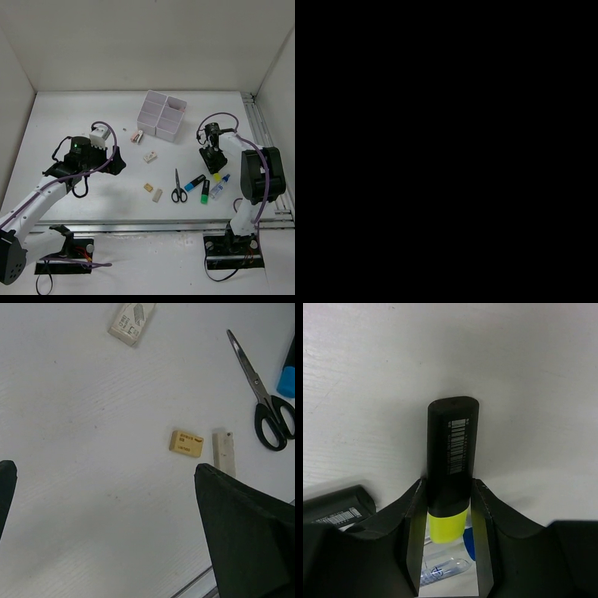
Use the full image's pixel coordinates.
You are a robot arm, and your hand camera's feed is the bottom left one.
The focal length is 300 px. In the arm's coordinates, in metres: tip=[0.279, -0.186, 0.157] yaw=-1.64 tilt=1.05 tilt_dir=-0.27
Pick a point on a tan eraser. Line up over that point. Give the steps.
Tan eraser: at (186, 443)
Where the gripper would land: (61, 470)
Gap right in the image ≈ 0.127 m
Gap up in the image ≈ 0.029 m
Image right, in the arm's axes = (cos(yaw), sin(yaw)) = (cos(-1.64), sin(-1.64)) = (-0.069, -0.998)
Image up, in the arm's axes = (-sin(yaw), cos(yaw)) = (0.998, -0.069)
Move = gap right × image right + gap up × image up = 0.127 × (-0.069, -0.998) + 0.029 × (0.998, -0.069) = (0.020, -0.129) m
Goal = tip + move = (0.279, -0.186) + (0.020, -0.129) = (0.299, -0.315) m
Length of the move = √(0.020² + (-0.129)²) = 0.131 m
Lined up to begin with (within 0.02 m)? 0.131 ≥ 0.02, so no
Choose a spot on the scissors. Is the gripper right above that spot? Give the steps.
Scissors: at (265, 395)
Where the gripper would land: (61, 470)
Gap right in the image ≈ 0.241 m
Gap up in the image ≈ 0.090 m
Image right, in the arm's axes = (cos(yaw), sin(yaw)) = (cos(-1.64), sin(-1.64)) = (-0.069, -0.998)
Image up, in the arm's axes = (-sin(yaw), cos(yaw)) = (0.998, -0.069)
Move = gap right × image right + gap up × image up = 0.241 × (-0.069, -0.998) + 0.090 × (0.998, -0.069) = (0.073, -0.247) m
Goal = tip + move = (0.279, -0.186) + (0.073, -0.247) = (0.352, -0.433) m
Length of the move = √(0.073² + (-0.247)²) = 0.258 m
Lined up (within 0.02 m)? 0.258 ≥ 0.02, so no
